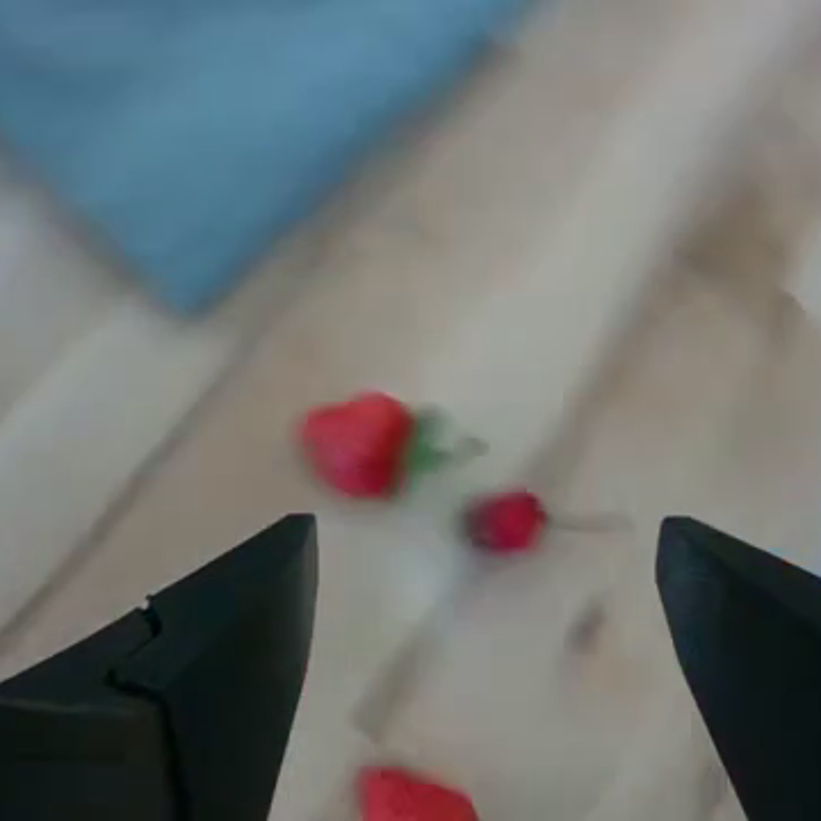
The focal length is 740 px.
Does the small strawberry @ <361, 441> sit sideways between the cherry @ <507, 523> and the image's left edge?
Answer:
yes
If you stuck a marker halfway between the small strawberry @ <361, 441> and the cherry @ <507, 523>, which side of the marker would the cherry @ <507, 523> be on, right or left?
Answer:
right
